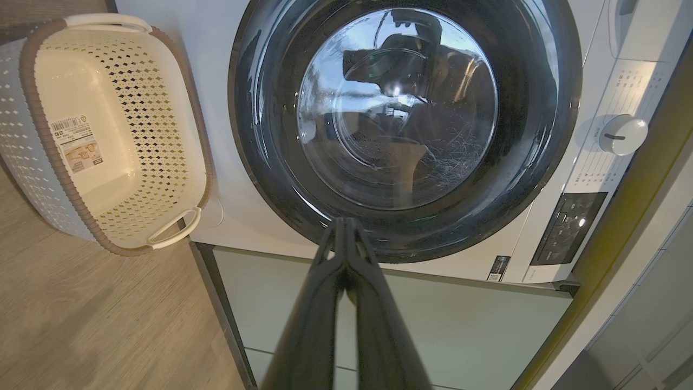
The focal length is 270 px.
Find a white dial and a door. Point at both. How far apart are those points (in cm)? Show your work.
White dial: at (622, 134), depth ≈ 33.2 cm
Door: at (254, 135), depth ≈ 42.5 cm
Offset in the image plane ≈ 51.4 cm
Depth offset = 42.5 − 33.2 = 9.3 cm
Distance = √(offset in the image plane² + depth offset²) = √(51.4² + 9.3²) = 52.2 cm
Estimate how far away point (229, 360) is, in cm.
88.2
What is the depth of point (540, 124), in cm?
33.4
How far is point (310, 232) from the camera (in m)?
0.475
